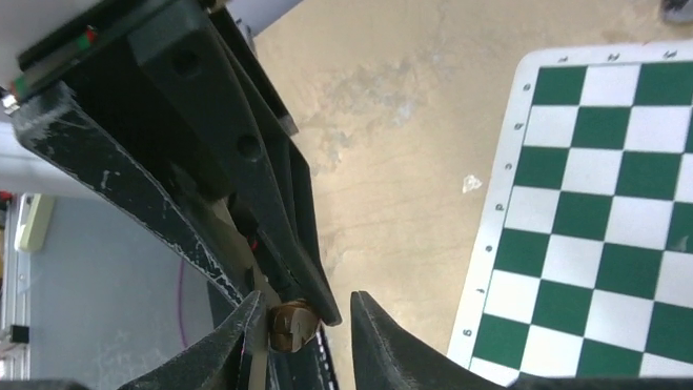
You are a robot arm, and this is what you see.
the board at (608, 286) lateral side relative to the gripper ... Right
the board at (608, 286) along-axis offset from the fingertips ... 11 cm
